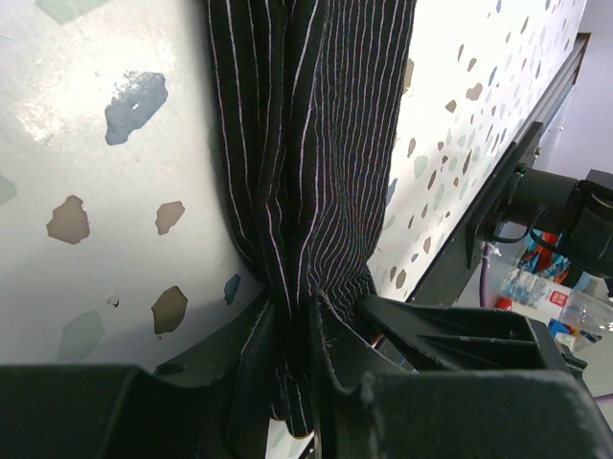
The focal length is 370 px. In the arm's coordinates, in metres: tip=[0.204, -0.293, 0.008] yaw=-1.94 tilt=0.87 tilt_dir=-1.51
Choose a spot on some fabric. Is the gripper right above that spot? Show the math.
Fabric: pixel (309, 71)
Spot straight below the gripper: (277, 285)
Offset right in the image ≈ 0.003 m
Offset up in the image ≈ 0.083 m
Image right, in the arm's axes = (cos(yaw), sin(yaw)) = (cos(-1.94), sin(-1.94)) = (-0.361, -0.933)
Image up, in the arm's axes = (-sin(yaw), cos(yaw)) = (0.933, -0.361)
Move = offset right × image right + offset up × image up = 0.003 × (-0.361, -0.933) + 0.083 × (0.933, -0.361) = (0.076, -0.033) m
New position = tip + move = (0.204, -0.293) + (0.076, -0.033) = (0.280, -0.326) m
Distance to move = √(0.076² + (-0.033)²) = 0.083 m
Lined up (within 0.02 m)? 0.083 ≥ 0.02, so no
